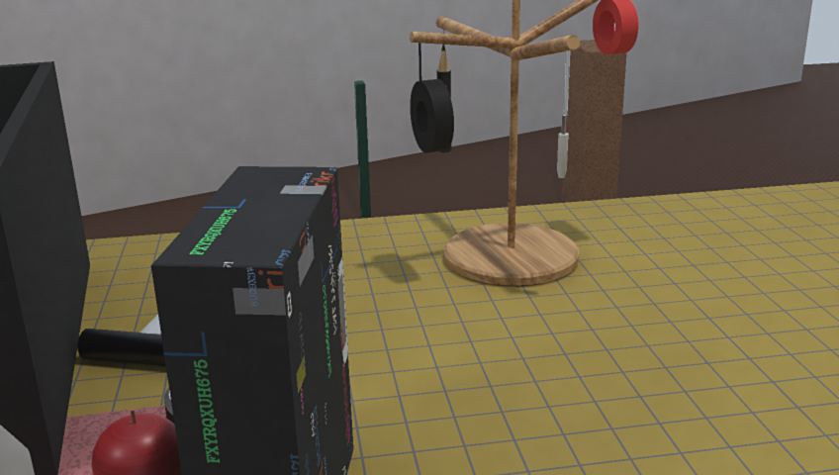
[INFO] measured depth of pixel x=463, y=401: 27.7 inches
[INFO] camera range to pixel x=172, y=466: 22.9 inches
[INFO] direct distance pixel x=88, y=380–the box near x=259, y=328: 14.6 inches
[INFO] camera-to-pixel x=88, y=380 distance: 29.3 inches
